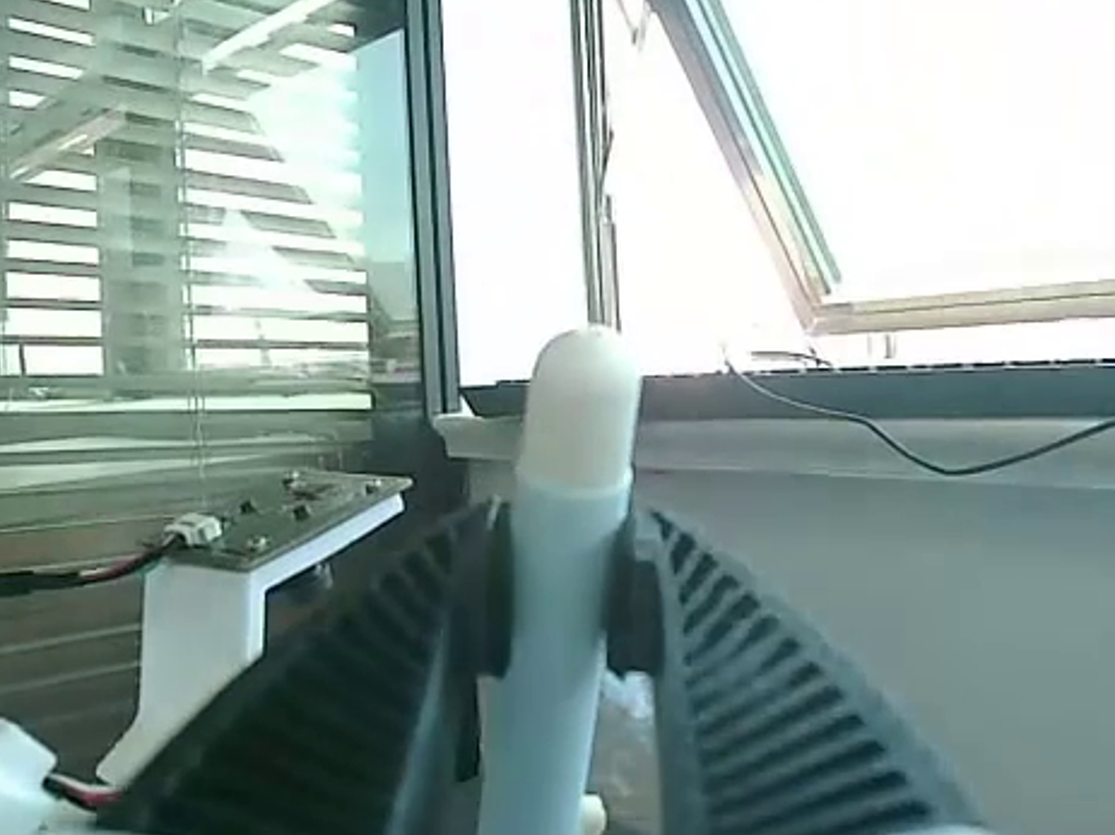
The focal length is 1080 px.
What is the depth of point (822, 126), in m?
0.995
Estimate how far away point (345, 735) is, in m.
0.089
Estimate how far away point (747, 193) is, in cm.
104.2
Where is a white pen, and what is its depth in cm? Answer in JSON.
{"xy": [562, 537], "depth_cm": 12.0}
